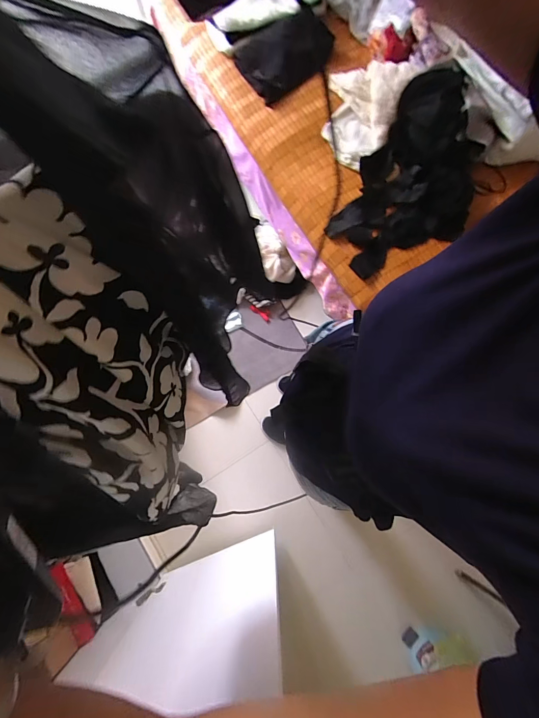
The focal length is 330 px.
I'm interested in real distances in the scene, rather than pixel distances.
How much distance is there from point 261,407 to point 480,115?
48.69 inches

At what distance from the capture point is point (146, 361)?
0.305 meters

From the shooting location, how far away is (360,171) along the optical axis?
3.542 feet

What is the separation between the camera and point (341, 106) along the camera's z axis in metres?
1.099

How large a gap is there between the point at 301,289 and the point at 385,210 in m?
0.531

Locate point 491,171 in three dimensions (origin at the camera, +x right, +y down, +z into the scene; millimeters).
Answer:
(739, -624, 1086)

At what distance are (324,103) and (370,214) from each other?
17.09 inches

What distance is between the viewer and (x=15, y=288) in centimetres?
19.3

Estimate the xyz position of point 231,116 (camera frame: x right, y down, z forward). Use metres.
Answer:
(-0.138, -0.884, 1.187)

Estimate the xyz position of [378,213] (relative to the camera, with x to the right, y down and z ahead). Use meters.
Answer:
(0.350, -0.465, 1.042)

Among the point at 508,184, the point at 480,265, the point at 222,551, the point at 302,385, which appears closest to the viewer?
the point at 480,265

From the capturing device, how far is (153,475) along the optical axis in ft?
1.058

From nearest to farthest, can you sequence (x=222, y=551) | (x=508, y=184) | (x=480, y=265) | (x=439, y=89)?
(x=480, y=265)
(x=439, y=89)
(x=508, y=184)
(x=222, y=551)

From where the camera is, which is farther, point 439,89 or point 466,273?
point 439,89

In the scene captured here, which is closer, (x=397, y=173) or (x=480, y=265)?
(x=480, y=265)

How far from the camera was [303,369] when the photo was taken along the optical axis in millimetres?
440

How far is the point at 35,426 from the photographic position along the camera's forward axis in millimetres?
228

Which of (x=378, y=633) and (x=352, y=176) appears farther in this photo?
(x=378, y=633)

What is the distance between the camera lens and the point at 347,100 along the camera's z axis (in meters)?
1.093

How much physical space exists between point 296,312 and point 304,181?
55.1cm

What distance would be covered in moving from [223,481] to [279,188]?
111.5 centimetres

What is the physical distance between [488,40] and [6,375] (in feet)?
1.121

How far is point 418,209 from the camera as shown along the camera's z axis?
3.422ft
